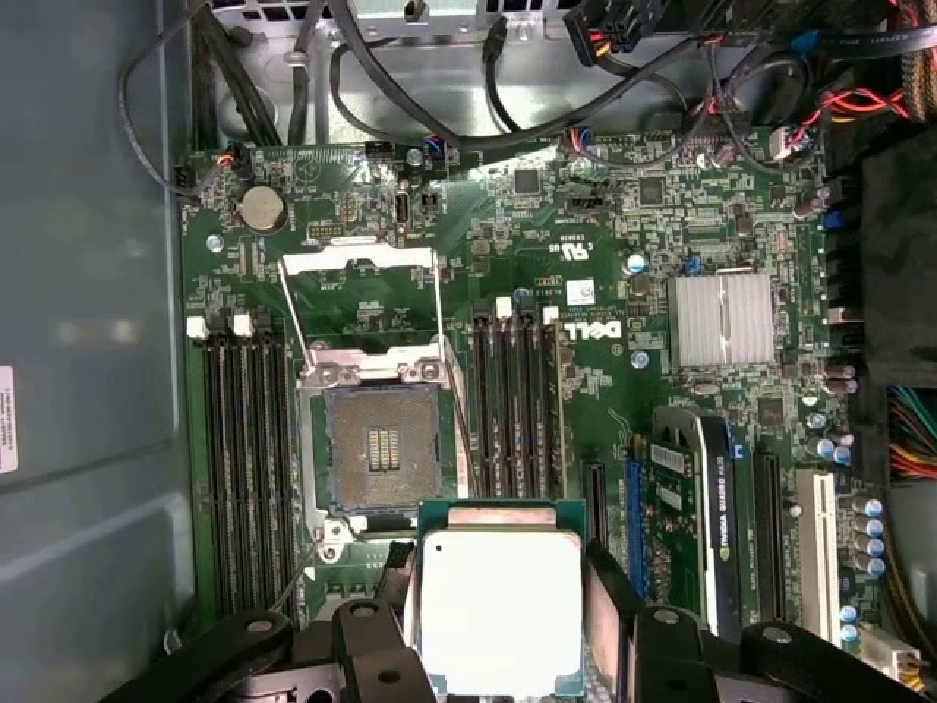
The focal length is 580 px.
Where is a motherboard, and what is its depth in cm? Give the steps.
Pixel: (535, 369)
Edge pixels: (188, 398), (848, 391)
Apparent span = sqrt((848 - 188)^2 + (398 - 391)^2) = 660 px
True span ≈ 30.5 cm
Depth = focal length * true span / apparent span = 580 * 30.5 / 660 = 26.8 cm
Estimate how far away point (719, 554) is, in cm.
20.2
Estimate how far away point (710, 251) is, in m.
0.272
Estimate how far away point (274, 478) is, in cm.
26.6
